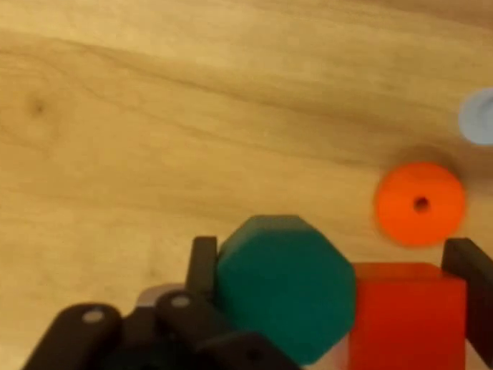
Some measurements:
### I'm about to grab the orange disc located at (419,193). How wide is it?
0.036 metres

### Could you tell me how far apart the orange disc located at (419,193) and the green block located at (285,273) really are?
0.107 metres

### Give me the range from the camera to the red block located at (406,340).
0.141 metres

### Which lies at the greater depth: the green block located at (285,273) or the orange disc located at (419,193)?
The orange disc

